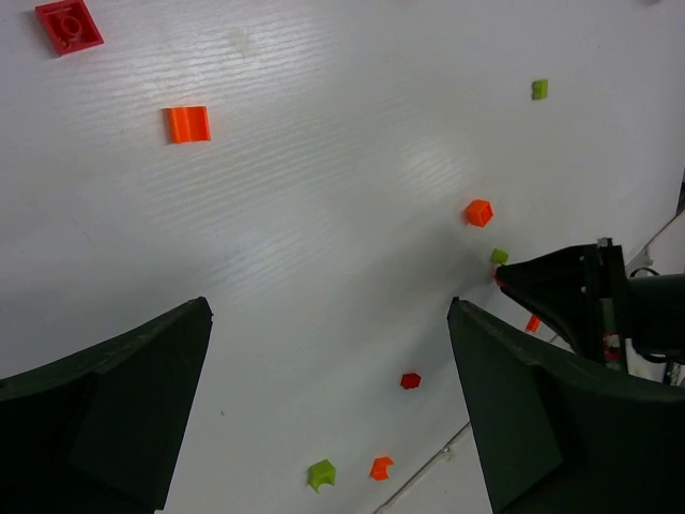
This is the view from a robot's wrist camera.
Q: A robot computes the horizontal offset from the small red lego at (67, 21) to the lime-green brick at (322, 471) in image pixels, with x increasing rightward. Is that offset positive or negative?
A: positive
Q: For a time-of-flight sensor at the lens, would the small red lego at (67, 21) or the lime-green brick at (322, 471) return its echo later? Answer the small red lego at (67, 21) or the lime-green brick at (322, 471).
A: the lime-green brick
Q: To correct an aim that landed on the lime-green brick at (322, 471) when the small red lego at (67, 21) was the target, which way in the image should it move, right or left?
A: left
